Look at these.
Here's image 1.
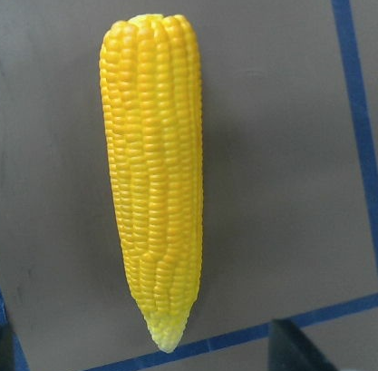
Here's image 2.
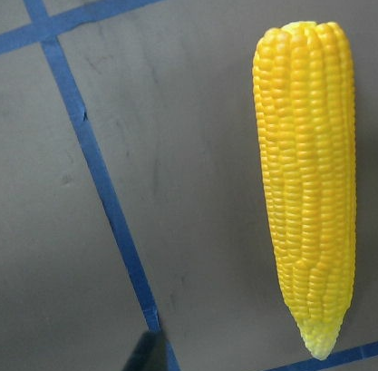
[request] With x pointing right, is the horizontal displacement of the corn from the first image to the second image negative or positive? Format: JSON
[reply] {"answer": "positive"}
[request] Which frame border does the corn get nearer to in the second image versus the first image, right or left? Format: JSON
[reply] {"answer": "right"}
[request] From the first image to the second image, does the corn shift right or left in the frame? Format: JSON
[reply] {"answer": "right"}
